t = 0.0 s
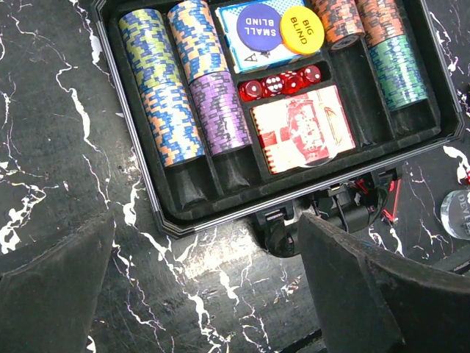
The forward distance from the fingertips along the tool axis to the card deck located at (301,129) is 5.7 inches.
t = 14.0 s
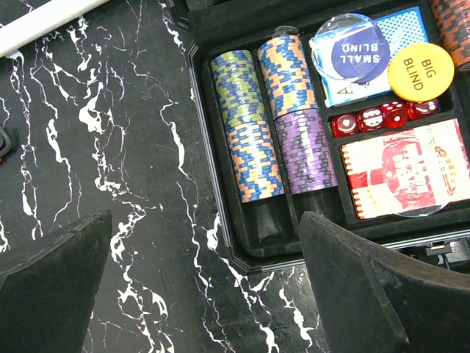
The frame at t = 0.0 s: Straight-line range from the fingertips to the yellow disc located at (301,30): 9.6 inches.
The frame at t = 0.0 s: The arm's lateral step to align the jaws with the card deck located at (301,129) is 3.5 inches right.
